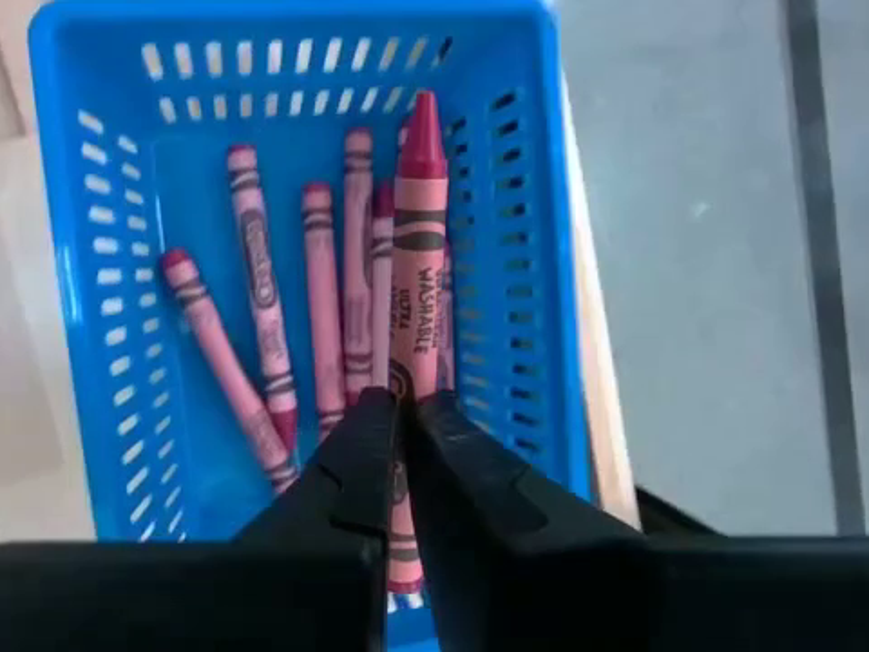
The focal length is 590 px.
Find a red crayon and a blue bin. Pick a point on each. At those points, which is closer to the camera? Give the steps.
Red crayon: at (243, 156), depth ≈ 16.9 cm
Blue bin: at (171, 80), depth ≈ 14.2 cm
Depths: 14.2 < 16.9
Closer to the camera: blue bin
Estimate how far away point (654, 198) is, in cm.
114.6
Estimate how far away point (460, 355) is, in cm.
18.7
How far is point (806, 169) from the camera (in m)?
1.217
